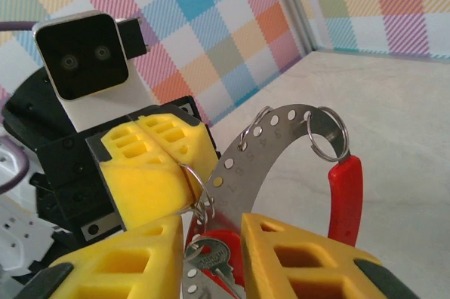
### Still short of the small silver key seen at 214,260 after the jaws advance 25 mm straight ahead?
no

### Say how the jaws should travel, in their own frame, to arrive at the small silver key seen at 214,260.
right: 1 mm, down: 27 mm, forward: 10 mm

